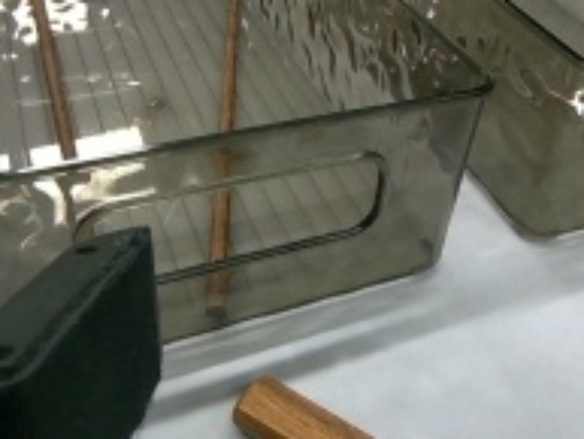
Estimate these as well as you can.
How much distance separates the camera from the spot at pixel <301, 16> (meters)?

0.319 meters

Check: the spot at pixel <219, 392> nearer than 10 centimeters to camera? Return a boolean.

false

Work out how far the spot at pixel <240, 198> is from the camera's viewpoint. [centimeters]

25.6 centimeters

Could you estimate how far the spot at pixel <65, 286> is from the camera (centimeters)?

8.2 centimeters

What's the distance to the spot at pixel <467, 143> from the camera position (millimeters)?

195 millimeters

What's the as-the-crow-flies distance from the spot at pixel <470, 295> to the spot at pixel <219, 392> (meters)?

0.092 meters

